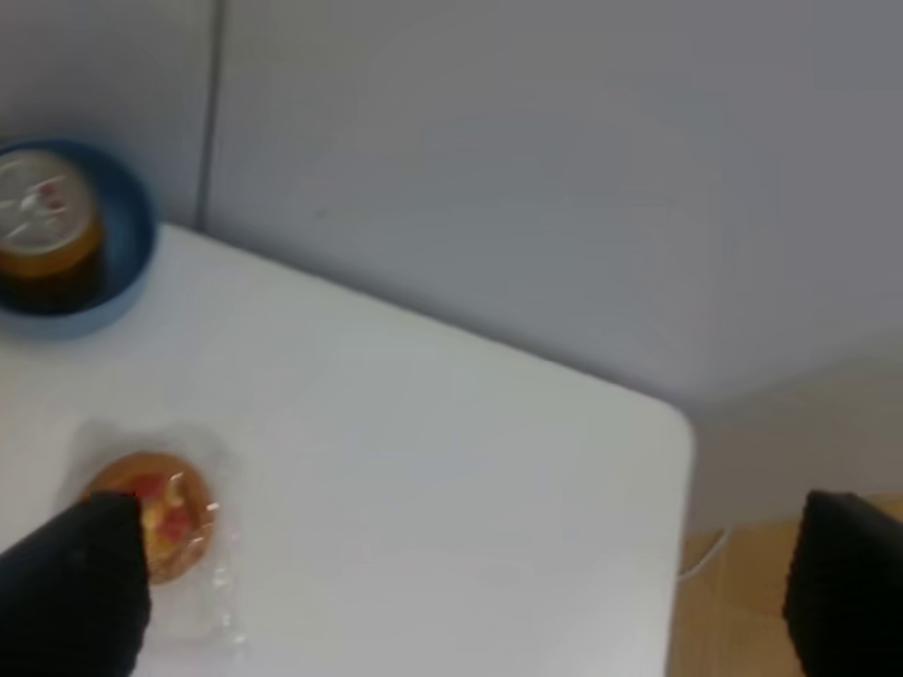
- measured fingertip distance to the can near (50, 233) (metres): 0.41
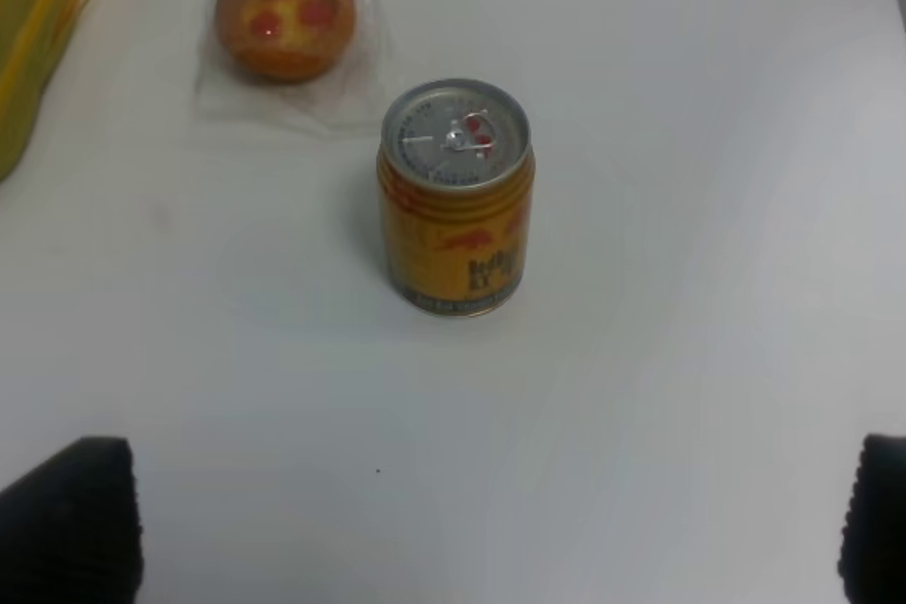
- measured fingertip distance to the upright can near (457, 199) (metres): 0.25
